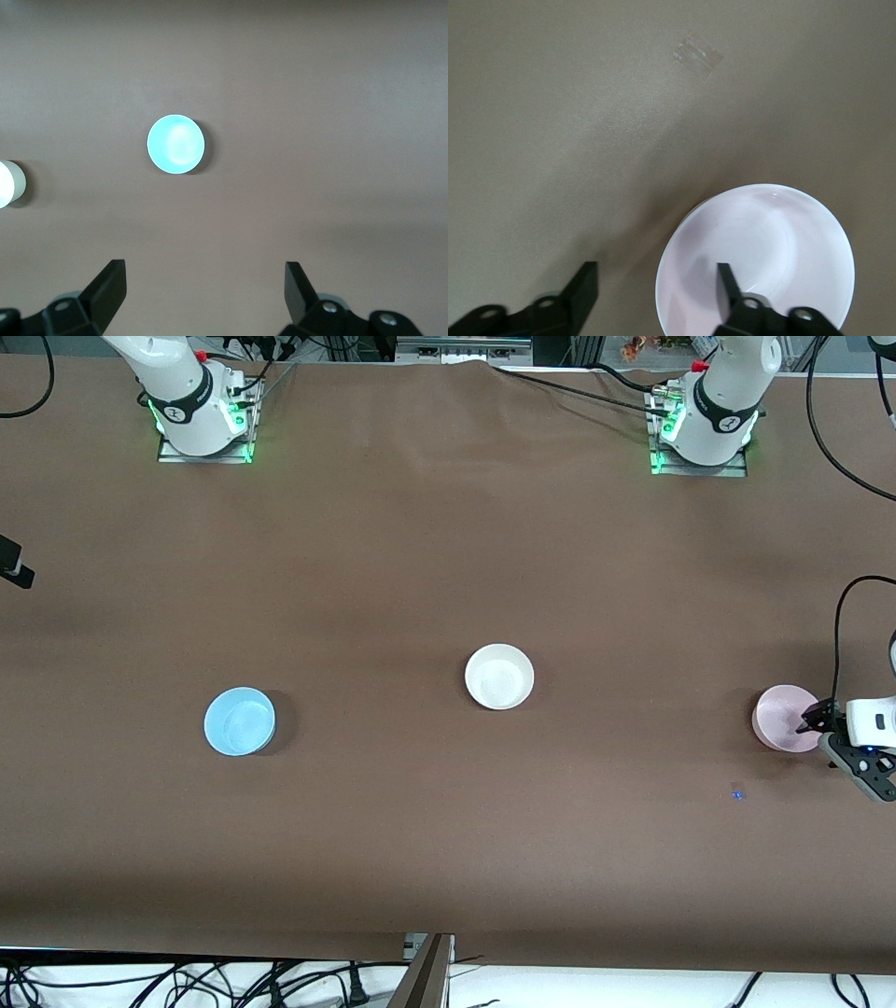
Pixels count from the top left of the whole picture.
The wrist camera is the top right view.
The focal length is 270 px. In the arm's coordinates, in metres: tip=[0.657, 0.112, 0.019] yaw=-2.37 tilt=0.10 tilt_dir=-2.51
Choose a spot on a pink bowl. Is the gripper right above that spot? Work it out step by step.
Pink bowl: at (770, 245)
Going straight down, the gripper lands at: (657, 270)
Gap right in the picture ≈ 0.086 m
Gap up in the picture ≈ 0.000 m
Picture right, in the arm's axes = (cos(yaw), sin(yaw)) = (cos(-2.37), sin(-2.37)) = (-0.717, -0.697)
Picture up, in the arm's axes = (-sin(yaw), cos(yaw)) = (0.697, -0.717)
Move = gap right * picture right + gap up * picture up = 0.086 * (-0.717, -0.697) + 0.000 * (0.697, -0.717) = (-0.062, -0.060) m
Goal = tip + move = (0.657, 0.112) + (-0.062, -0.060) = (0.595, 0.052) m
Distance to move = sqrt((-0.062)^2 + (-0.060)^2) = 0.086 m
Lined up (within 0.02 m)? 0.086 >= 0.02, so no
